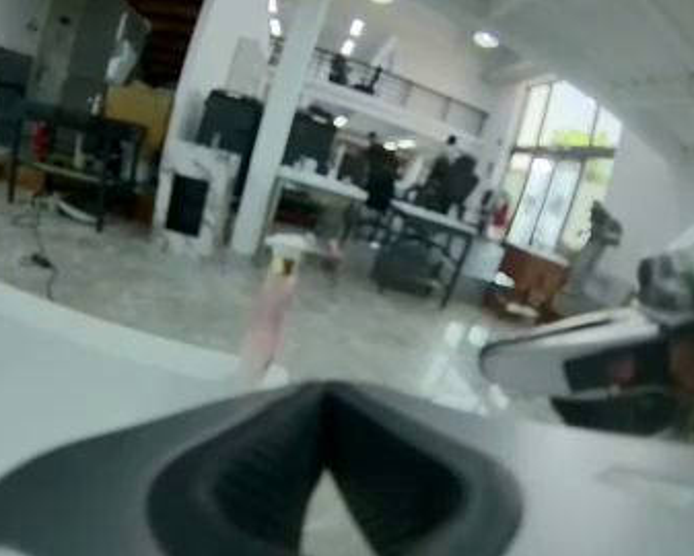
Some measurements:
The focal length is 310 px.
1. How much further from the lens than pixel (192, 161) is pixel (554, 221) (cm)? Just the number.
383
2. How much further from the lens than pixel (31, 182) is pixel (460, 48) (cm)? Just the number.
453
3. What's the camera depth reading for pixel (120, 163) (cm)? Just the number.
235
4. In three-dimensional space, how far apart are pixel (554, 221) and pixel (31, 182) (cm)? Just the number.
797
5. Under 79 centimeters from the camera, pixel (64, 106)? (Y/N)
N
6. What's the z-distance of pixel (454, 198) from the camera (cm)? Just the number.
314
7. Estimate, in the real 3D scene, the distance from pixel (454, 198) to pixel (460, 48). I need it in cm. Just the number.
618
